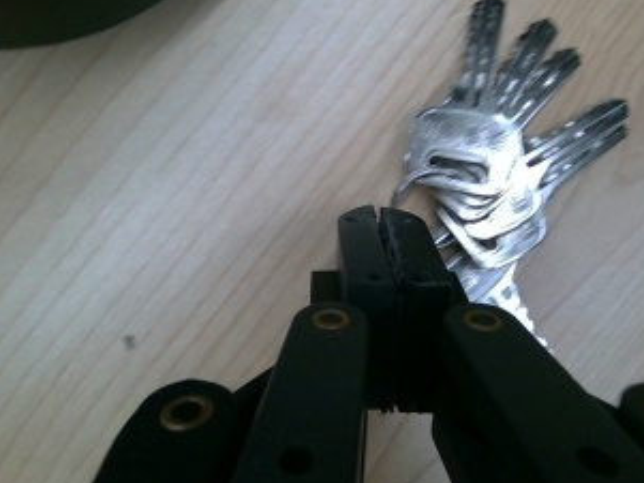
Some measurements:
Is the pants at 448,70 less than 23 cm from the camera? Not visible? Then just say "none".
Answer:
none
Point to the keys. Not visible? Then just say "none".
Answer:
493,163
